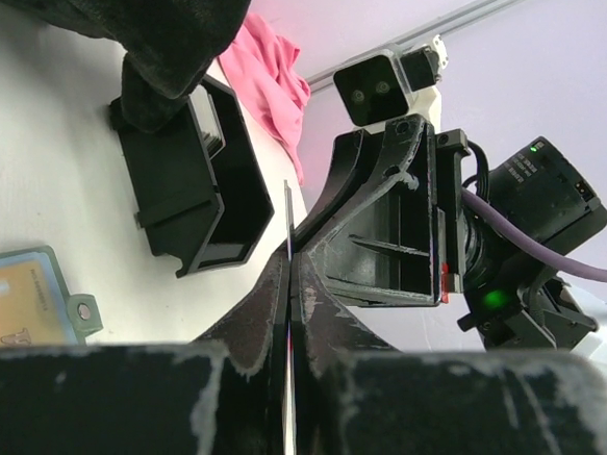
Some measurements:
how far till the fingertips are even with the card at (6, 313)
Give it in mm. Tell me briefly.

Approximately 25 mm.

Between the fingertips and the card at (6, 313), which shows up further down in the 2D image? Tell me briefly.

The card at (6, 313) is further down in the 2D image.

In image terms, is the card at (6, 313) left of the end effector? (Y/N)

Y

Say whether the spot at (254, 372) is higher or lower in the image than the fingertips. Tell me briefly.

The spot at (254, 372) is lower in the image.

